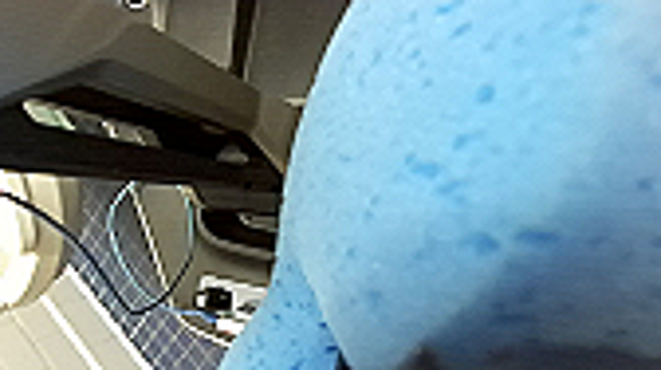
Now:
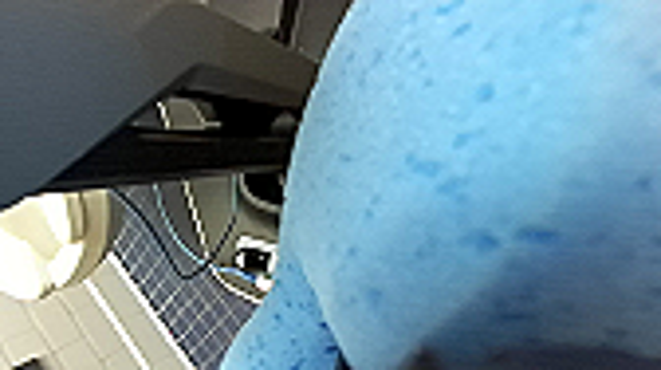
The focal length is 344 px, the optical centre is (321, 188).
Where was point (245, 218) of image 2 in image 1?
[205, 256]
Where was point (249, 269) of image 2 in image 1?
[211, 308]
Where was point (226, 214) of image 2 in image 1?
[182, 250]
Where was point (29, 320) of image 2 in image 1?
out of view
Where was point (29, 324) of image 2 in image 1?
out of view
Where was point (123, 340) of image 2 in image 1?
out of view
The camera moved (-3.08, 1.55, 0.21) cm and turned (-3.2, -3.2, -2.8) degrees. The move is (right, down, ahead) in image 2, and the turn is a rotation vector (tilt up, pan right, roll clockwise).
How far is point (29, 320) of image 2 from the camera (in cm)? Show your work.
Match in image 1: out of view, so can't triangulate
Depth by eye ≈ 93.6 cm
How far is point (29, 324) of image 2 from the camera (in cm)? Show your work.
Match in image 1: out of view, so can't triangulate
Depth by eye ≈ 92.9 cm
